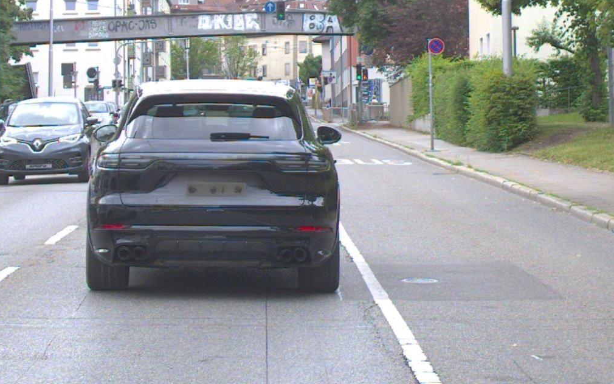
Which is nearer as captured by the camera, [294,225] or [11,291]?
[294,225]

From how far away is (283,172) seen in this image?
1520 cm

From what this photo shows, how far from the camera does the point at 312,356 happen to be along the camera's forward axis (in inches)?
496

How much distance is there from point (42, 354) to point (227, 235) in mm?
2616

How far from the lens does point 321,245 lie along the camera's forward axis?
15.3 meters

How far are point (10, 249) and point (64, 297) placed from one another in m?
4.83

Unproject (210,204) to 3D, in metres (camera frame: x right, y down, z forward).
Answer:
(-0.70, 0.09, 15.07)

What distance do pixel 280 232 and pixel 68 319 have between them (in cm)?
169

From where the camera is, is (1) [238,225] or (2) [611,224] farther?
(2) [611,224]

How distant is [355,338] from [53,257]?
689 cm

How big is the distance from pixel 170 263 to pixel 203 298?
0.89 m

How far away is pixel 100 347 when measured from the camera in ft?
42.7

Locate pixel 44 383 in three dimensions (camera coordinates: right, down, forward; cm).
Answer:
(-144, 104, 1139)

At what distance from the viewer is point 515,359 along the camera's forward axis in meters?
12.5

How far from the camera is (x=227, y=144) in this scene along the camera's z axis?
1517cm

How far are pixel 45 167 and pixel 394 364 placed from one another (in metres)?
25.7

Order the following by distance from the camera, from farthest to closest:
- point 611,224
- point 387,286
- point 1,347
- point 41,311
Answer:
point 611,224
point 387,286
point 41,311
point 1,347

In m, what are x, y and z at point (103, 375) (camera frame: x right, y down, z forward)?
(-1.14, 1.01, 11.64)

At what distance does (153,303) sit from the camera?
15.6 m

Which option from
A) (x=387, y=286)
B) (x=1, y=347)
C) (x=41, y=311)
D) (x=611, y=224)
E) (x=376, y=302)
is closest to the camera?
(x=1, y=347)

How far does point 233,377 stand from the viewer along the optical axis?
460 inches

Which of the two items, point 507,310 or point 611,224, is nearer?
point 507,310

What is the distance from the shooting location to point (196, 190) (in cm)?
1513
